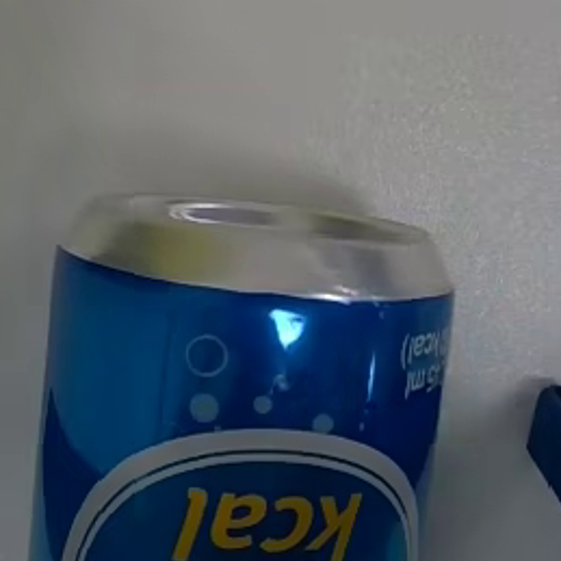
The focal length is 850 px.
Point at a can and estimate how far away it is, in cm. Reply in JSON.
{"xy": [235, 555], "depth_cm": 9.0}
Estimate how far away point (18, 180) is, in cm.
14.1
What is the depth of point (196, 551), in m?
0.090
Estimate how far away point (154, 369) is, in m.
0.091
